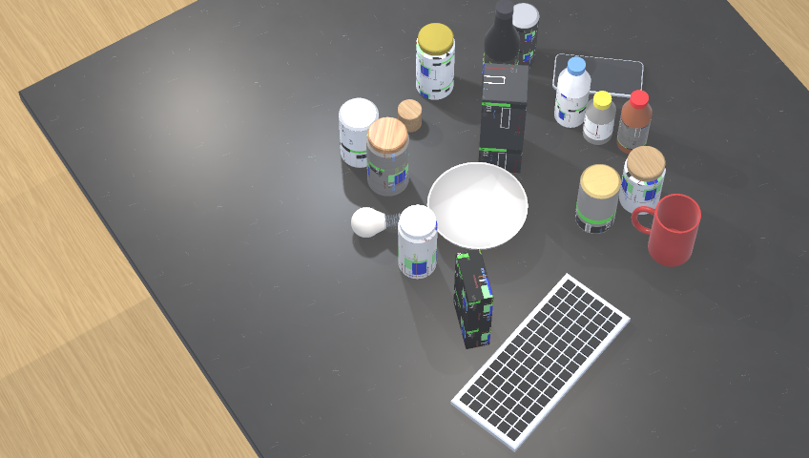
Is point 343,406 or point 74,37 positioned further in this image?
point 74,37

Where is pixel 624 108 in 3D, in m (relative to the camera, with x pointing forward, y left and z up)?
(3.320, -0.366, 0.201)

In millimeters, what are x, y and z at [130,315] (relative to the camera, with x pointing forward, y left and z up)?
(4033, 555, -175)

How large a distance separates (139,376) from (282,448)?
35.78 inches

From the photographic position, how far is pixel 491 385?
315.9cm

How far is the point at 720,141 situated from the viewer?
3408mm

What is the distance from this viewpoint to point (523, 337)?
126.16 inches

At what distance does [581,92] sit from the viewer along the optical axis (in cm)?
333.1

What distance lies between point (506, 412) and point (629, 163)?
1.504ft

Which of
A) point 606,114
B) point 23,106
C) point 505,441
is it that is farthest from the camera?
point 23,106

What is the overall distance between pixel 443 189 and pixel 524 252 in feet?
0.566

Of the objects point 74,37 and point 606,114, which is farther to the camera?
point 74,37

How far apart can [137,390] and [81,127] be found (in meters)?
0.724

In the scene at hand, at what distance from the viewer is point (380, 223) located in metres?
3.283

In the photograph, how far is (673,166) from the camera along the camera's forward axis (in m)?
3.383

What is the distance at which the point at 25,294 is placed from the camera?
4.057 meters

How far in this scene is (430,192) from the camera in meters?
3.303
